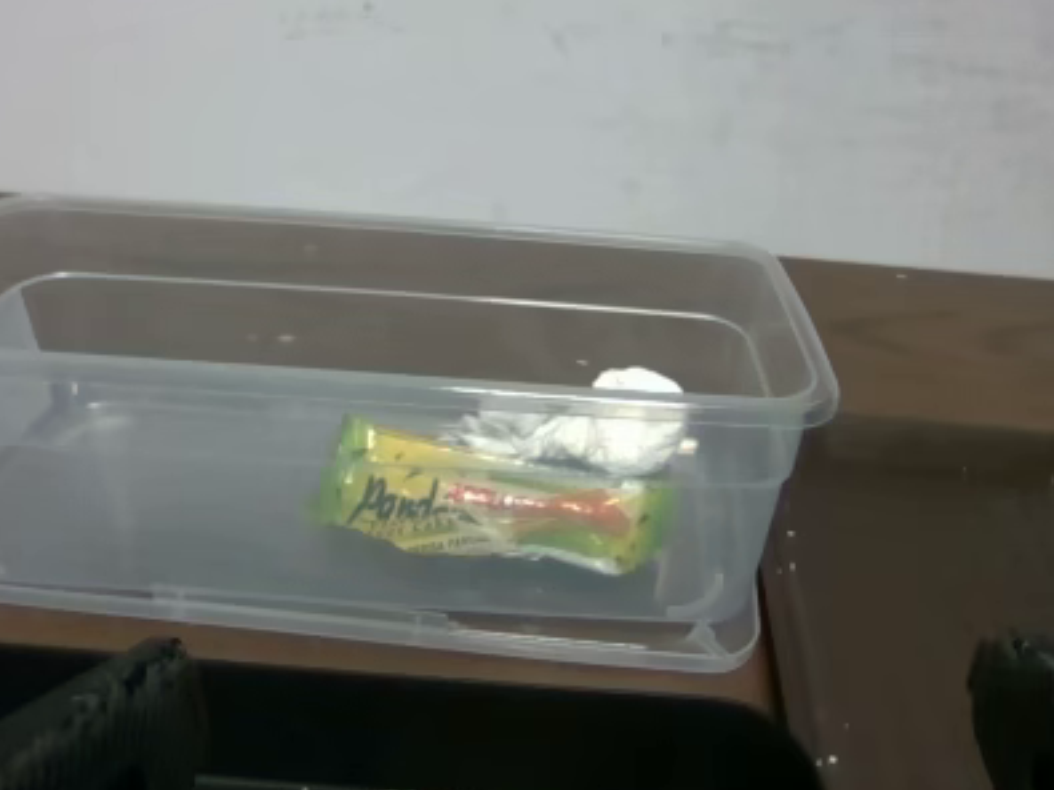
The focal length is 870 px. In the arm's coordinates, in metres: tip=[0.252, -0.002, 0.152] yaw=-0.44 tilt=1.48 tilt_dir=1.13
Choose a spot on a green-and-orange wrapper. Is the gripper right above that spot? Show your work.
Green-and-orange wrapper: pixel (492, 505)
Spot straight below the gripper: below the image
Gap right in the image ≈ -0.019 m
Gap up in the image ≈ 0.153 m
Image right, in the arm's axes = (cos(yaw), sin(yaw)) = (cos(-0.44), sin(-0.44)) = (0.905, -0.426)
Image up, in the arm's axes = (-sin(yaw), cos(yaw)) = (0.426, 0.905)
Move = gap right * image right + gap up * image up = -0.019 * (0.905, -0.426) + 0.153 * (0.426, 0.905) = (0.048, 0.147) m
Goal = tip + move = (0.252, -0.002) + (0.048, 0.147) = (0.300, 0.145) m
Distance to move = sqrt(0.048^2 + 0.147^2) = 0.155 m
Lined up (within 0.02 m)? 0.155 >= 0.02, so no
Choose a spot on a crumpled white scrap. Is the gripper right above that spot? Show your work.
Crumpled white scrap: pixel (625, 415)
Spot straight below the gripper: below the image
Gap right in the image ≈ 0.019 m
Gap up in the image ≈ 0.146 m
Image right, in the arm's axes = (cos(yaw), sin(yaw)) = (cos(-0.44), sin(-0.44)) = (0.905, -0.426)
Image up, in the arm's axes = (-sin(yaw), cos(yaw)) = (0.426, 0.905)
Move = gap right * image right + gap up * image up = 0.019 * (0.905, -0.426) + 0.146 * (0.426, 0.905) = (0.079, 0.124) m
Goal = tip + move = (0.252, -0.002) + (0.079, 0.124) = (0.331, 0.122) m
Distance to move = sqrt(0.079^2 + 0.124^2) = 0.147 m
Lined up (within 0.02 m)? 0.147 >= 0.02, so no
